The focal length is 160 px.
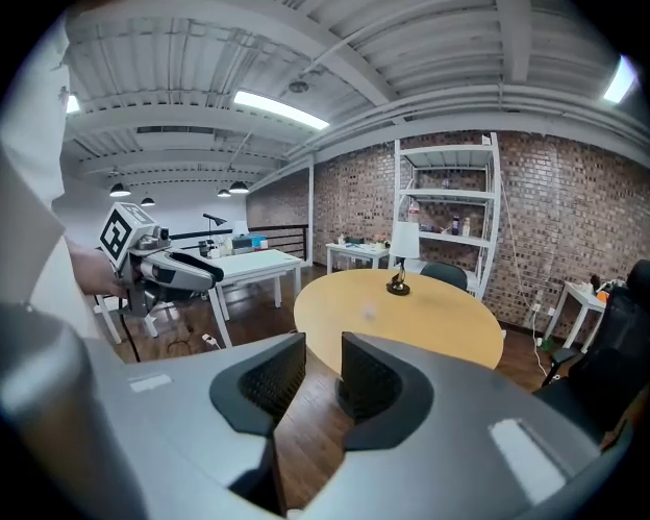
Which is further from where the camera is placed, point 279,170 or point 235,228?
point 279,170

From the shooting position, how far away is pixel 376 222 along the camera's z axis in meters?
2.502

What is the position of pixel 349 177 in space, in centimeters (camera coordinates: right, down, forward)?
(45.3, -153.5, 271.4)

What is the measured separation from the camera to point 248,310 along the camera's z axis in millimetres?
1932

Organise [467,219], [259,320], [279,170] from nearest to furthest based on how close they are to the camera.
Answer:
[467,219]
[259,320]
[279,170]

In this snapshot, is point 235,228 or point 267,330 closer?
point 267,330

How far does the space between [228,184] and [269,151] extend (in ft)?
9.896

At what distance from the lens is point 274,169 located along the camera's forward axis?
14.237 ft

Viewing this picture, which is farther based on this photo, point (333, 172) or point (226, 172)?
point (226, 172)

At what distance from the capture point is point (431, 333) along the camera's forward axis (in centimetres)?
47.9

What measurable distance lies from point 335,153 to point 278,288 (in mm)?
2771

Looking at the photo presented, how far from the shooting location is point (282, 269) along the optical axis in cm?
135.5

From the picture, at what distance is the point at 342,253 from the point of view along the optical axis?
2191 millimetres

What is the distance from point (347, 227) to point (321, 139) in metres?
1.784

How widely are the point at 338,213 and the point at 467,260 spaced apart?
2340mm

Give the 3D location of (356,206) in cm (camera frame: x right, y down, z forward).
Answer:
(57.3, -96.1, 272.7)

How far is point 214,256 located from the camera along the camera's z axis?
145.3 cm

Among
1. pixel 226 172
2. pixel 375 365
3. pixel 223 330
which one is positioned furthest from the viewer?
pixel 226 172

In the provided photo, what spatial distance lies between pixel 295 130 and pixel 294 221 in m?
2.233

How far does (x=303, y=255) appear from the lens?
394.0cm

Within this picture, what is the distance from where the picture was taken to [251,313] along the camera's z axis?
6.134 feet

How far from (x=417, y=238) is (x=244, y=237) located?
177.0cm

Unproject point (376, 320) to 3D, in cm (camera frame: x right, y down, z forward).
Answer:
(20.6, 24.3, 59.1)
